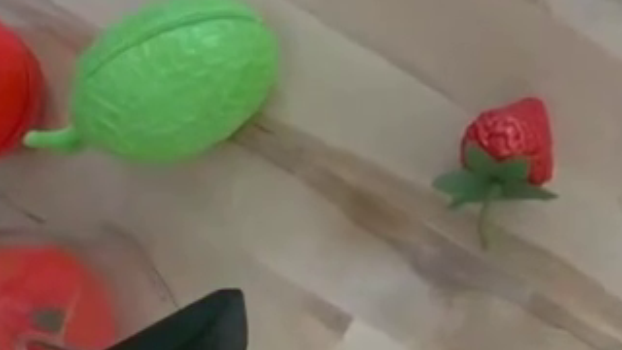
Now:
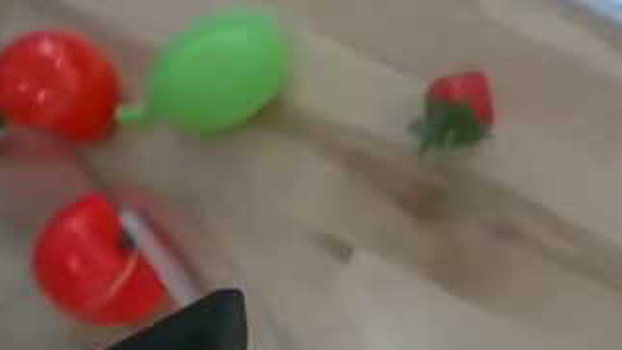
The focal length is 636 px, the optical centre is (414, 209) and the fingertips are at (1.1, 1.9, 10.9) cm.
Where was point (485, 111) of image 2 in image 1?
[543, 161]
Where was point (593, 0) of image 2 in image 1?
out of view
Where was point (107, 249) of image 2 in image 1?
[11, 327]
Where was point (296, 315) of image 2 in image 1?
out of view
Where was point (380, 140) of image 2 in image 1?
[395, 180]
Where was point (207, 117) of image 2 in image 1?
[158, 145]
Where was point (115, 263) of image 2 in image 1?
[19, 344]
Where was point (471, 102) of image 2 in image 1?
[526, 150]
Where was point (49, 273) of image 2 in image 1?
out of view
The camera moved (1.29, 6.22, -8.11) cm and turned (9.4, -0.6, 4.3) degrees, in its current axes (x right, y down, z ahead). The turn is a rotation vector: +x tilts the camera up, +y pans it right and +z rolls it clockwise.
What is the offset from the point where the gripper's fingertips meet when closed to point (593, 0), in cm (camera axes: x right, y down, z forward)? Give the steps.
In image 1: out of view, so can't triangulate
Depth ≈ 30.6 cm
Right of the camera = (x - centre x) * depth / focal length = (593 - 414) * 30.6 / 636 = 8.6 cm
Down from the camera = (y - centre y) * depth / focal length = (0 - 209) * 30.6 / 636 = -10.1 cm
From the fingertips = (right, down, depth) - fingertips = (8.6, -10.1, 30.6) - (1.1, 1.9, 10.9) = (7.5, -12.0, 19.7) cm
Would closing now pinch that exact spot? no
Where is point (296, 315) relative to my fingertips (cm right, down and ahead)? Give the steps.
In image 1: out of view, so can't triangulate
Depth ≈ 31.1 cm
Right of the camera = (x - centre x) * depth / focal length = (296 - 414) * 31.1 / 636 = -5.8 cm
Down from the camera = (y - centre y) * depth / focal length = (315 - 209) * 31.1 / 636 = 5.2 cm
From the fingertips = (right, down, depth) - fingertips = (-5.8, 5.2, 31.1) - (1.1, 1.9, 10.9) = (-6.9, 3.3, 20.2) cm
Would closing now pinch that exact spot? no
